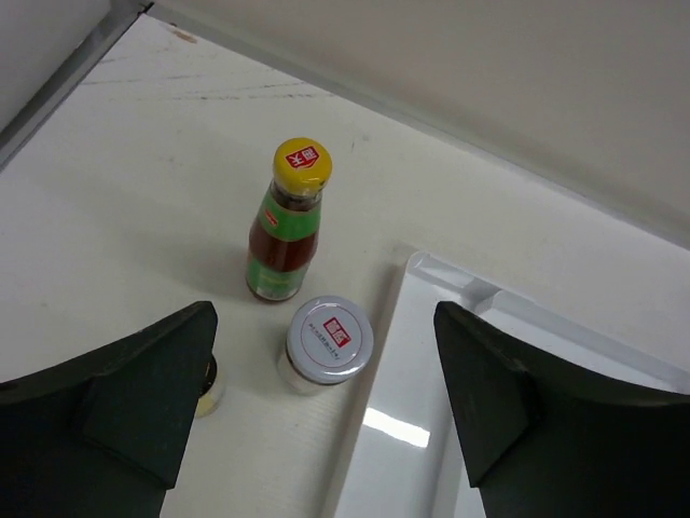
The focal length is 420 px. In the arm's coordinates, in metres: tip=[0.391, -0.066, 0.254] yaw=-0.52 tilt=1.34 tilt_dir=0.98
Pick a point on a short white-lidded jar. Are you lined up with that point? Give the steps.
Short white-lidded jar: at (329, 344)
Where the gripper would land if lowered straight down: (255, 402)
Offset right in the image ~ 0.038 m
Offset up in the image ~ 0.028 m
Image right, in the arm's axes = (cos(yaw), sin(yaw)) = (cos(-0.52), sin(-0.52)) = (0.868, -0.497)
Image up, in the arm's axes = (-sin(yaw), cos(yaw)) = (0.497, 0.868)
Move = offset right * image right + offset up * image up = 0.038 * (0.868, -0.497) + 0.028 * (0.497, 0.868) = (0.047, 0.005) m
New position = tip + move = (0.391, -0.066) + (0.047, 0.005) = (0.438, -0.061) m
Length of the move = sqrt(0.047**2 + 0.005**2) = 0.047 m
Lined up (within 0.02 m)? 0.047 >= 0.02, so no
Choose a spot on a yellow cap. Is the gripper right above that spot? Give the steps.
Yellow cap: at (303, 166)
Where the gripper would land if lowered straight down: (255, 402)
Offset right in the image ~ -0.001 m
Offset up in the image ~ 0.101 m
Image right, in the arm's axes = (cos(yaw), sin(yaw)) = (cos(-0.52), sin(-0.52)) = (0.868, -0.497)
Image up, in the arm's axes = (-sin(yaw), cos(yaw)) = (0.497, 0.868)
Move = offset right * image right + offset up * image up = -0.001 * (0.868, -0.497) + 0.101 * (0.497, 0.868) = (0.049, 0.088) m
New position = tip + move = (0.391, -0.066) + (0.049, 0.088) = (0.440, 0.022) m
Length of the move = sqrt(0.049**2 + 0.088**2) = 0.101 m
Lined up (within 0.02 m)? 0.101 >= 0.02, so no
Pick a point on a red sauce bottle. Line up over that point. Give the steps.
Red sauce bottle: at (284, 234)
Where the gripper would land if lowered straight down: (255, 402)
Offset right in the image ~ -0.002 m
Offset up in the image ~ 0.090 m
Image right, in the arm's axes = (cos(yaw), sin(yaw)) = (cos(-0.52), sin(-0.52)) = (0.868, -0.497)
Image up, in the arm's axes = (-sin(yaw), cos(yaw)) = (0.497, 0.868)
Move = offset right * image right + offset up * image up = -0.002 * (0.868, -0.497) + 0.090 * (0.497, 0.868) = (0.043, 0.079) m
New position = tip + move = (0.391, -0.066) + (0.043, 0.079) = (0.434, 0.013) m
Length of the move = sqrt(0.043**2 + 0.079**2) = 0.090 m
Lined up before the move (within 0.02 m)? 0.090 >= 0.02, so no
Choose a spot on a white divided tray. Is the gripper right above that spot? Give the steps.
White divided tray: at (401, 469)
Where the gripper would land if lowered straight down: (255, 402)
Offset right in the image ~ 0.129 m
Offset up in the image ~ -0.052 m
Image right, in the arm's axes = (cos(yaw), sin(yaw)) = (cos(-0.52), sin(-0.52)) = (0.868, -0.497)
Image up, in the arm's axes = (-sin(yaw), cos(yaw)) = (0.497, 0.868)
Move = offset right * image right + offset up * image up = 0.129 * (0.868, -0.497) + (-0.052) * (0.497, 0.868) = (0.086, -0.109) m
New position = tip + move = (0.391, -0.066) + (0.086, -0.109) = (0.477, -0.175) m
Length of the move = sqrt(0.086**2 + (-0.109)**2) = 0.139 m
Lined up (within 0.02 m)? 0.139 >= 0.02, so no
